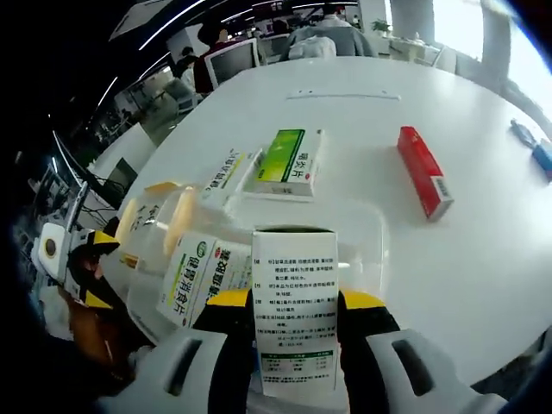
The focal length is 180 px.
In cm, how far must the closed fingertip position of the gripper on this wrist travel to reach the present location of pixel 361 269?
7.5

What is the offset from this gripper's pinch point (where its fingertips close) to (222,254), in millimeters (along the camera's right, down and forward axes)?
(-87, -10, 51)

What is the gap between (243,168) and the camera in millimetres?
252

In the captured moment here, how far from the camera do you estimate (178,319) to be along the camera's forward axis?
0.473 ft

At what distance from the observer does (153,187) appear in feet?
0.915

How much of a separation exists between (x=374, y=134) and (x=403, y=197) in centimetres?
13.8

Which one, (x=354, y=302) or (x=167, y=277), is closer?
(x=354, y=302)

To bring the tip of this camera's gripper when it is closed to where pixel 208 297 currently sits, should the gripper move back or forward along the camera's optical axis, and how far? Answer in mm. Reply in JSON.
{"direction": "forward", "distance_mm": 28}

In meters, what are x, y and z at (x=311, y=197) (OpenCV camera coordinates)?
(0.022, -0.016, 0.234)

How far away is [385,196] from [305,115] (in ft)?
0.814

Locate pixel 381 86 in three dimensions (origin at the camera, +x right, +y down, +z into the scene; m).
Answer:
(0.250, -0.359, 0.396)

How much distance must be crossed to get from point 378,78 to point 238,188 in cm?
57.5

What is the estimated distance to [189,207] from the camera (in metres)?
0.241

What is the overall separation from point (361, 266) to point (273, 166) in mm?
166

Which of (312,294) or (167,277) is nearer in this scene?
(312,294)

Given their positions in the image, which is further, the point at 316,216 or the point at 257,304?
the point at 316,216

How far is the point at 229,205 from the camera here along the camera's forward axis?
0.744 ft

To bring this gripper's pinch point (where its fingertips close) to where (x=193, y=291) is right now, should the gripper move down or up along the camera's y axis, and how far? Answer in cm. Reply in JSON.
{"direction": "down", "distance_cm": 3.1}

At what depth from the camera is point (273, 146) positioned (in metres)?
0.263

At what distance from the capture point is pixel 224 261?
0.571 ft

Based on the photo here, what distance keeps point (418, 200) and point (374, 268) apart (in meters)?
0.112

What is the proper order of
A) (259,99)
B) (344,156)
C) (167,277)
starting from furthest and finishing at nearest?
(259,99) > (344,156) > (167,277)

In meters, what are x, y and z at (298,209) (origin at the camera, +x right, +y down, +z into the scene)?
(0.005, -0.002, 0.229)

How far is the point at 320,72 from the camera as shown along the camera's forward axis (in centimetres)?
53.1

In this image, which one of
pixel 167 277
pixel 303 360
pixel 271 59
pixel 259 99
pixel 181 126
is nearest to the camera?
pixel 303 360

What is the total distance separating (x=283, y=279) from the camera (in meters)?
0.096
